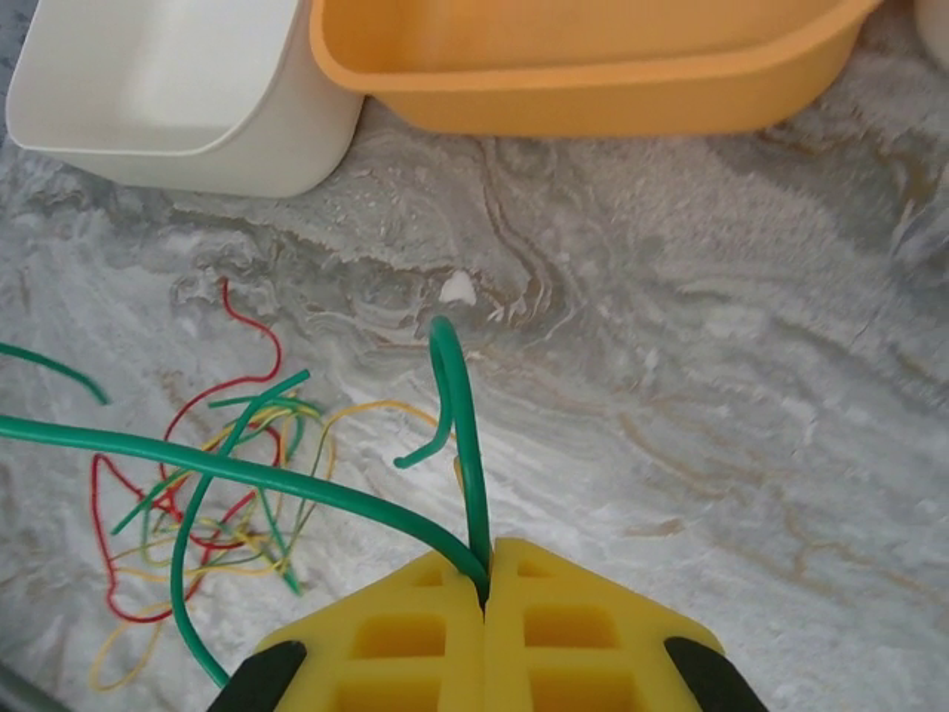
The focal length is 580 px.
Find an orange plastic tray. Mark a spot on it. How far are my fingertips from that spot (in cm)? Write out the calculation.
Where the fingertips would meet: at (483, 576), depth ≈ 9.3 cm
Orange plastic tray: at (582, 73), depth ≈ 21.0 cm
Ahead = object depth − fingertip depth = 21.0 − 9.3 = 11.7 cm
Right of the fingertips ≈ 3.7 cm
Down from the fingertips ≈ -13.9 cm
Total distance = √(ahead² + right² + down²) = √(11.7² + 3.7² + (-13.9)²) = 18.5 cm
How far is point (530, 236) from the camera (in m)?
0.288
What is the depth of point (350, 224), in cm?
34.0
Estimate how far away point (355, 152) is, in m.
0.349
